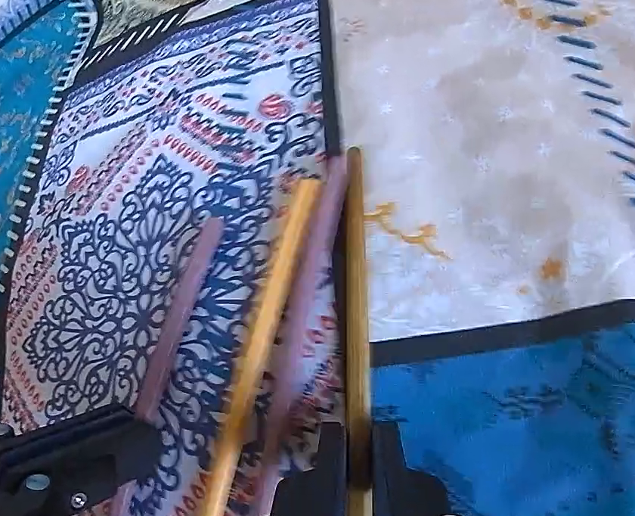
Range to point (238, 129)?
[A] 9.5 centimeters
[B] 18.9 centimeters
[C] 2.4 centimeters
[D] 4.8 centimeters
B
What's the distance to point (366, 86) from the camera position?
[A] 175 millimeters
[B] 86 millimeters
A
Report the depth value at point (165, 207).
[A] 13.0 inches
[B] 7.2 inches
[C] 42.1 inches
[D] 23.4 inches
B
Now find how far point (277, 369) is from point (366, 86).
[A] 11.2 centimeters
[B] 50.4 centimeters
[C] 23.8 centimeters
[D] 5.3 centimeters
A
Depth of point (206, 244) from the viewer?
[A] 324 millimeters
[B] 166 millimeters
B
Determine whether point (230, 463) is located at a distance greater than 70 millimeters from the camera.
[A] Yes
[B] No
A
